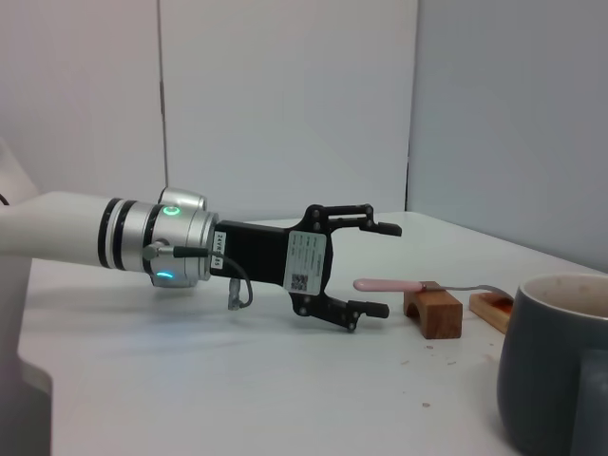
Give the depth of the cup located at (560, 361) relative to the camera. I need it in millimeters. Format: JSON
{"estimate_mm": 285}

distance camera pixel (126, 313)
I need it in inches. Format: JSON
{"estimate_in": 20.1}

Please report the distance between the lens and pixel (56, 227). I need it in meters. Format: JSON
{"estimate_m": 0.446}

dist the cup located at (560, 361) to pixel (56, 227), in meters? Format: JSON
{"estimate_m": 0.363}

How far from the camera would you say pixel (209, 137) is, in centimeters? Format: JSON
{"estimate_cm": 85.8}

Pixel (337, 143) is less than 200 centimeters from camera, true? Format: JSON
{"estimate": true}

